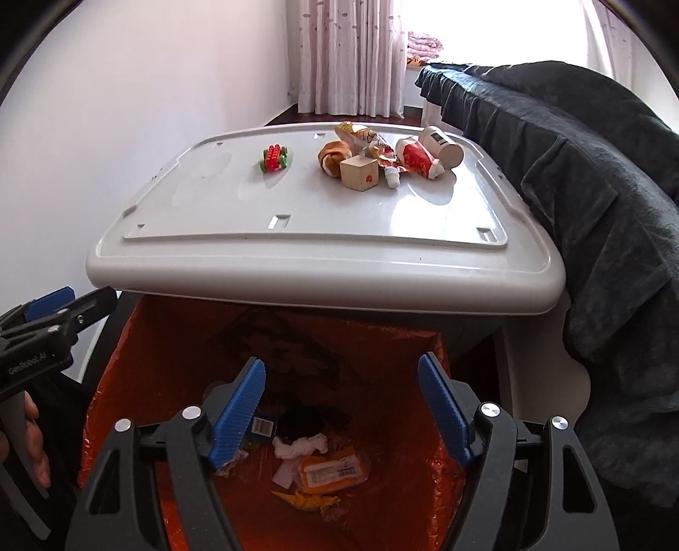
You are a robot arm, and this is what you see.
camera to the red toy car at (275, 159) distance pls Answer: 34.2 cm
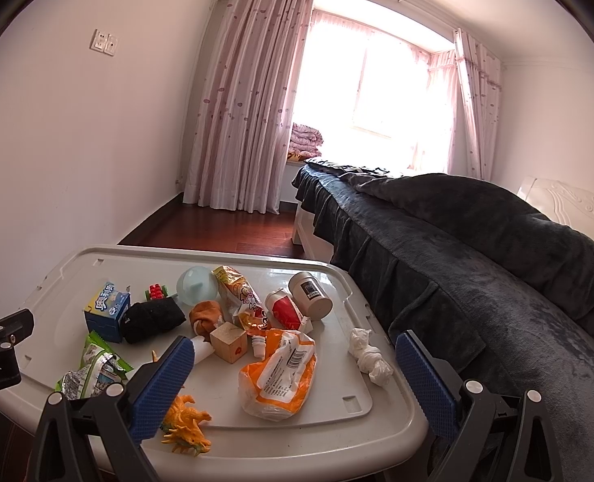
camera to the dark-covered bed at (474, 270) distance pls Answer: 31.4 cm
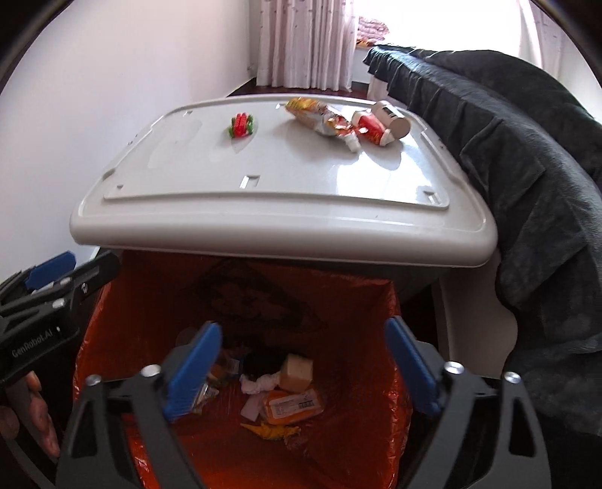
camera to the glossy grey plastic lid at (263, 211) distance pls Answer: 22.9 cm
